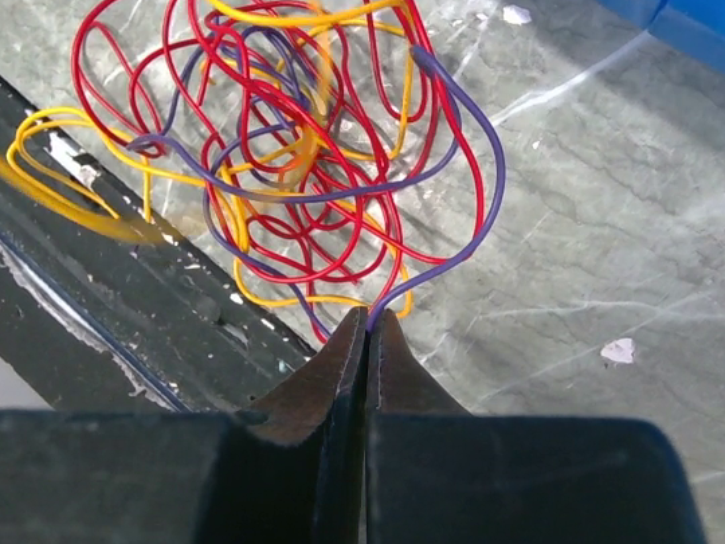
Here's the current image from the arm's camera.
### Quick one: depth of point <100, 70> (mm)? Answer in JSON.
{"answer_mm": 213}

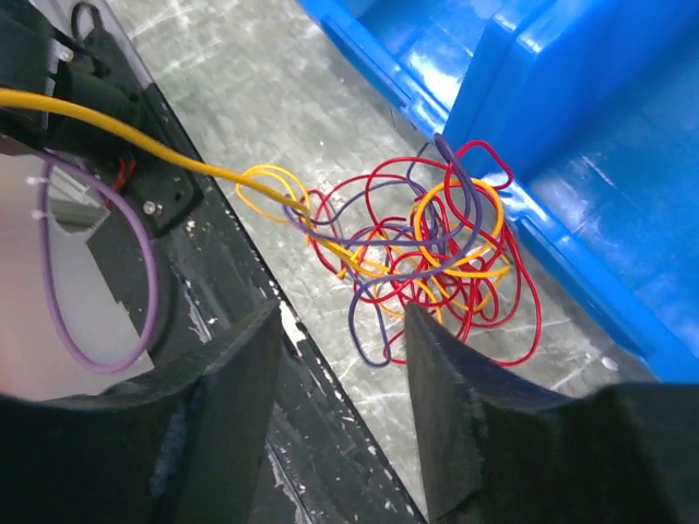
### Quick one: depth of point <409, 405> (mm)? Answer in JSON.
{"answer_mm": 254}

